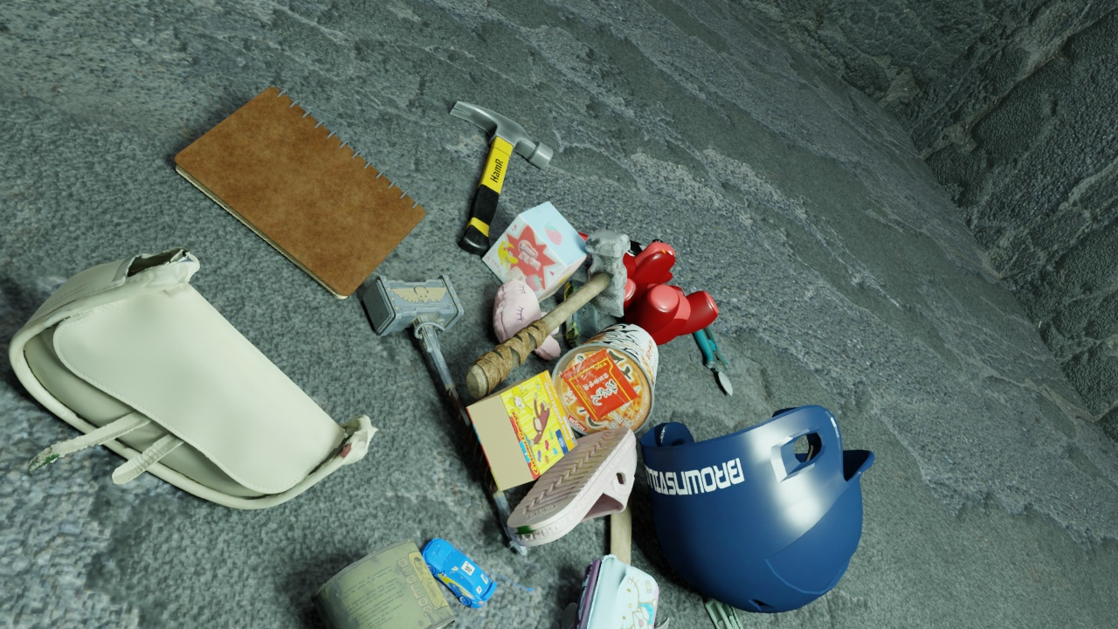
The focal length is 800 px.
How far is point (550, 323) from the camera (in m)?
0.913
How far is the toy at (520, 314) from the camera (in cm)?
98.7
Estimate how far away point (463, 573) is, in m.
0.701
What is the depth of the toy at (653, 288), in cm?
115.4
